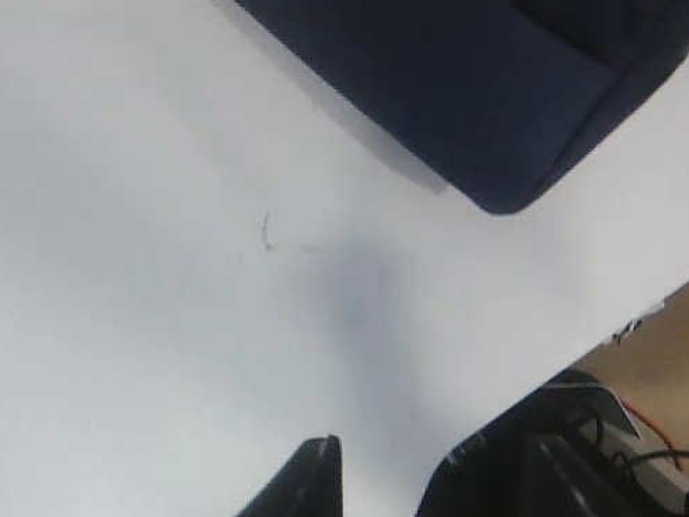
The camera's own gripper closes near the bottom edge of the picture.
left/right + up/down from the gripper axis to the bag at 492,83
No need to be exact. Right 2 cm, up 6 cm.
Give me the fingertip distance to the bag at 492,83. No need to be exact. 18 cm.
